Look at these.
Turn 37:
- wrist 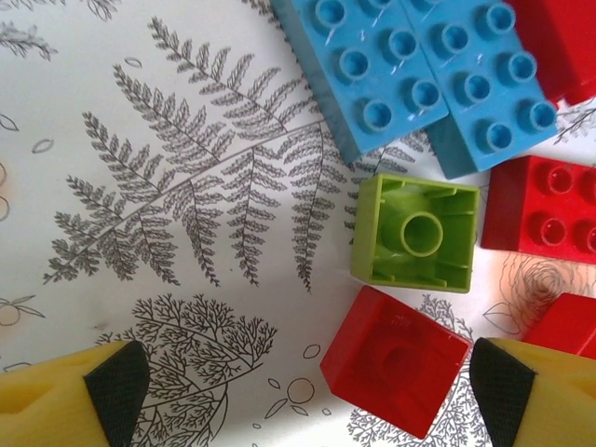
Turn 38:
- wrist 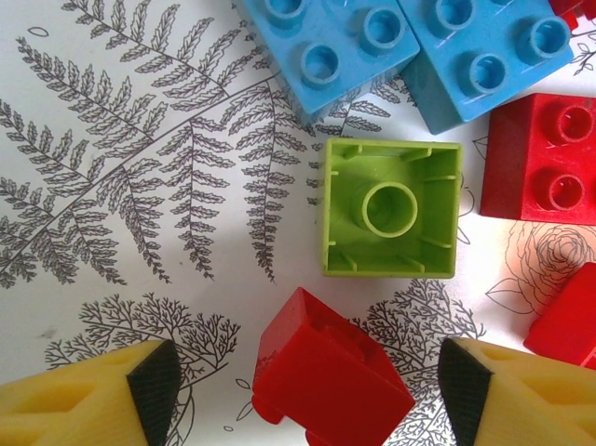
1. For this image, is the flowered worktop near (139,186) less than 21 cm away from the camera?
yes
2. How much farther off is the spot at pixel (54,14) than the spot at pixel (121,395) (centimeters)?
3.2 cm
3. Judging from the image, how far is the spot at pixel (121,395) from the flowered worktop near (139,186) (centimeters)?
5.8 cm
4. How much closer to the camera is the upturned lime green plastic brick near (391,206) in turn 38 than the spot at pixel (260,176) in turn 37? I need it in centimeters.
2.5 cm
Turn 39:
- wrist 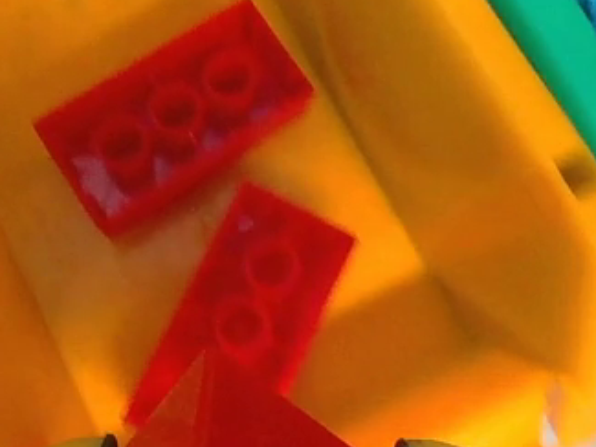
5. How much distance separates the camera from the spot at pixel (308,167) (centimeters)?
20.0 cm
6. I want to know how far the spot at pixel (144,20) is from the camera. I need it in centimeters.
20.1 cm
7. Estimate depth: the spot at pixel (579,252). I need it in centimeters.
12.9 cm
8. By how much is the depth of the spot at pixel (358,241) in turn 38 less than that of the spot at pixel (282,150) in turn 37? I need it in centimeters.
2.1 cm
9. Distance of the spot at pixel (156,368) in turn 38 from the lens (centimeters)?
8.2 cm
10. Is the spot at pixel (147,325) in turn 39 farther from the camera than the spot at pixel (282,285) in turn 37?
yes
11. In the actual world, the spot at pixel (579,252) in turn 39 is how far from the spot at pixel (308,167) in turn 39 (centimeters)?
8.8 cm
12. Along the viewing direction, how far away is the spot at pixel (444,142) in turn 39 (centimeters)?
15.3 cm
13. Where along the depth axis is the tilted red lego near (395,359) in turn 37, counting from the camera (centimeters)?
10.4 cm
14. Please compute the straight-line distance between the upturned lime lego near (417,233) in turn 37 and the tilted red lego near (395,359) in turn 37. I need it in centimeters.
4.0 cm
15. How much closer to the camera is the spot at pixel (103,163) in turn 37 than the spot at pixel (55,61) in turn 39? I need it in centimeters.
8.0 cm
